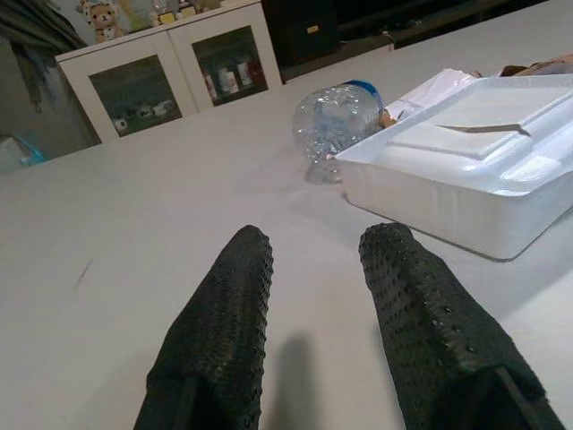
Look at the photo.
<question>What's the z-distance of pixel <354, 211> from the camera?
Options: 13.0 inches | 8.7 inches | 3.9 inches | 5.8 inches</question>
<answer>8.7 inches</answer>
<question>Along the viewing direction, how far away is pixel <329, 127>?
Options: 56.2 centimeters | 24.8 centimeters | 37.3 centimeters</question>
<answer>24.8 centimeters</answer>
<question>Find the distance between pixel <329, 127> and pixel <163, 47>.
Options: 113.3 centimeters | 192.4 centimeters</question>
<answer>113.3 centimeters</answer>
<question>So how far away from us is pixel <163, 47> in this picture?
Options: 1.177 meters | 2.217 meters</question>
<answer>1.177 meters</answer>
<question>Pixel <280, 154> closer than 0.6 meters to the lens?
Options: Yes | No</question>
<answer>Yes</answer>
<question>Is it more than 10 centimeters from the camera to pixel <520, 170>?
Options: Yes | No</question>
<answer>Yes</answer>
